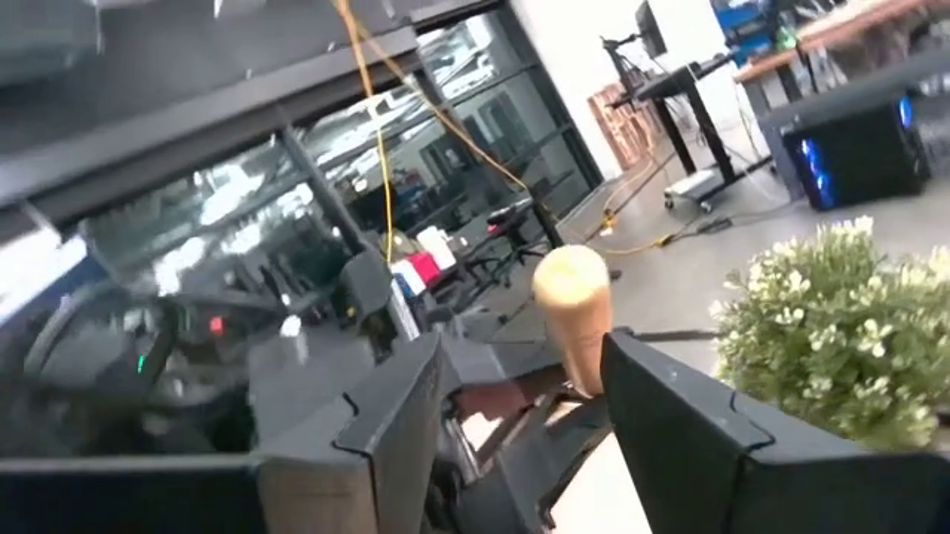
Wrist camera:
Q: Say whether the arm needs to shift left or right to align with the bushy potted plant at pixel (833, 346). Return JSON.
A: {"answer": "right"}
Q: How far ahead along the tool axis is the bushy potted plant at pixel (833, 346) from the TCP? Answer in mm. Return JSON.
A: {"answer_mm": 183}
